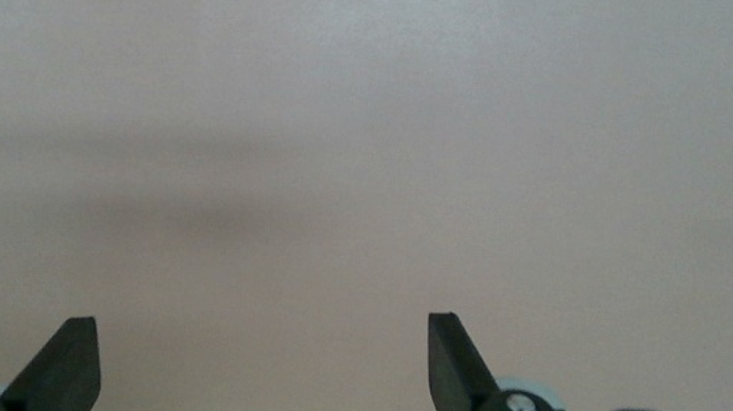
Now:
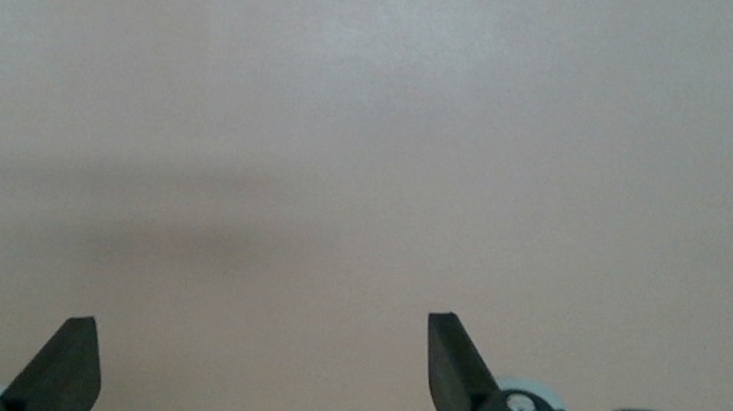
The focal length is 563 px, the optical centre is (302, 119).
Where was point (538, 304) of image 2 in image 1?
[540, 295]
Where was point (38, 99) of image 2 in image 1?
[24, 84]
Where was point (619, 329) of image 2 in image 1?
[622, 320]
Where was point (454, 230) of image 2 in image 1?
[455, 220]
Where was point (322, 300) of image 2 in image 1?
[319, 290]
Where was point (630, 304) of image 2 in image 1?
[634, 295]
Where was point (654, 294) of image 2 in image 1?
[658, 285]
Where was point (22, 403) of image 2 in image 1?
on the gripper
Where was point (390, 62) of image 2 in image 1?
[391, 47]
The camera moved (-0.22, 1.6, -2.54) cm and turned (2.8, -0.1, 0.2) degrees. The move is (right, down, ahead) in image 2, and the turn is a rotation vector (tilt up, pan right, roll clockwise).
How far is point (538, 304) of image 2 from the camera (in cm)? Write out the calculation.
Same point in image 1: (540, 295)
Lens distortion: small
With the camera's turn undone = (540, 295) rotated by (-2.8, 0.1, -0.2) degrees = (546, 325)
Parallax in y = 325 - 304 = 21 px
Pixels from centre = 325 - 119 = 206 px
Depth = (focal length × move down - pixels from centre × move ahead) / parallax = (563 × 1.6 - 206 × (-2.54)) / 21 = (900.8 - (-523.24)) / 21 = 1424.04 / 21 = 67.8 cm
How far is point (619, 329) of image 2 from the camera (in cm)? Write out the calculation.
Same point in image 1: (622, 320)
Lens distortion: small
With the camera's turn undone = (622, 320) rotated by (-2.8, 0.1, -0.2) degrees = (630, 351)
Parallax in y = 351 - 329 = 22 px
Pixels from centre = 351 - 119 = 232 px
Depth = (focal length × move down - pixels from centre × move ahead) / parallax = (563 × 1.6 - 232 × (-2.54)) / 22 = (900.8 - (-589.28)) / 22 = 1490.08 / 22 = 67.7 cm
